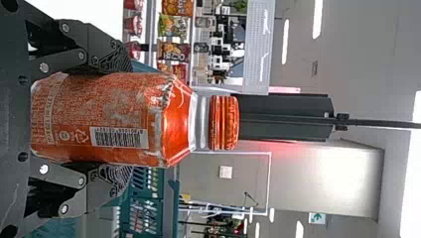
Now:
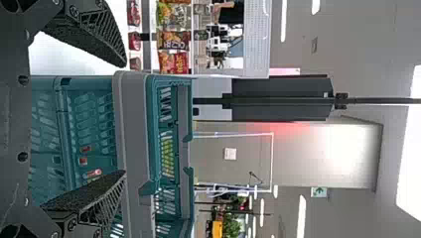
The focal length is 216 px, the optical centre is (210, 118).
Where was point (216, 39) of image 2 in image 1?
[219, 58]
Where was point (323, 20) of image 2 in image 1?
[323, 45]
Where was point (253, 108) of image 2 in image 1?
[251, 125]
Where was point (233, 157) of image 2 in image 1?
[229, 175]
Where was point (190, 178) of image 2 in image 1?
[175, 192]
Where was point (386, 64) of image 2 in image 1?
[387, 89]
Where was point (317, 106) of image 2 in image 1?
[317, 126]
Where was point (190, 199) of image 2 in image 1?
[173, 217]
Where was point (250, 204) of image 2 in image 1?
[245, 228]
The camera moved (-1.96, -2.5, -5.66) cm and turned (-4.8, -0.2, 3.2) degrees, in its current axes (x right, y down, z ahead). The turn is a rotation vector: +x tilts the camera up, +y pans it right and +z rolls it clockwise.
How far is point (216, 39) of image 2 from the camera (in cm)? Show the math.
In image 1: (219, 58)
Lens distortion: small
Without the rotation = (219, 58) rotated by (4.8, 0.2, -3.2) degrees = (216, 38)
Shift in y = 38 - 39 = -1 px, too small to triangulate
Estimated depth ≈ 610.8 cm
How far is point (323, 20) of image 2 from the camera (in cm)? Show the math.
In image 1: (323, 45)
Lens distortion: small
Without the rotation = (323, 45) rotated by (4.8, 0.2, -3.2) degrees = (323, 18)
Shift in y = 18 - 20 = -2 px, too small to triangulate
Estimated depth ≈ 359.3 cm
